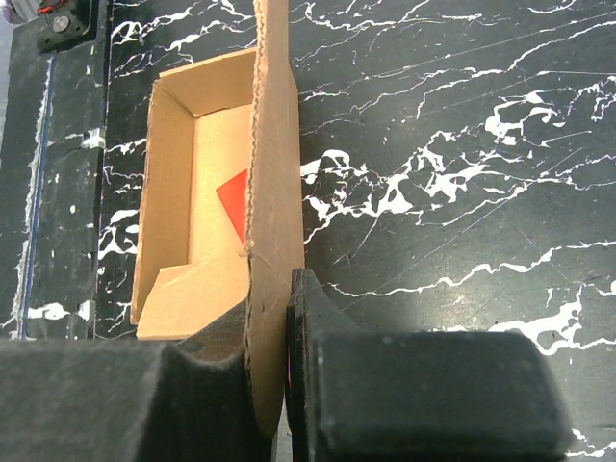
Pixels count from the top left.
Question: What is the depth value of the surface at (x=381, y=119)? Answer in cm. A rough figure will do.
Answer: 27 cm

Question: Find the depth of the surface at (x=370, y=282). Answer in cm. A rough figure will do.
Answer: 24 cm

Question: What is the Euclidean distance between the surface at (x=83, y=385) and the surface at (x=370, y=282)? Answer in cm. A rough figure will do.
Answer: 22 cm

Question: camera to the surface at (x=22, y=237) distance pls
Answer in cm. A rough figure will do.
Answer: 33 cm

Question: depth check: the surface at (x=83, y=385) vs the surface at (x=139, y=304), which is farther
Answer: the surface at (x=139, y=304)

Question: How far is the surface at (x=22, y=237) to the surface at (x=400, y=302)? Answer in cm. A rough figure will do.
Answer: 33 cm

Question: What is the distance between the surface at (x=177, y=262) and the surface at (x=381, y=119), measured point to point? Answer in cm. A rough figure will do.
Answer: 18 cm

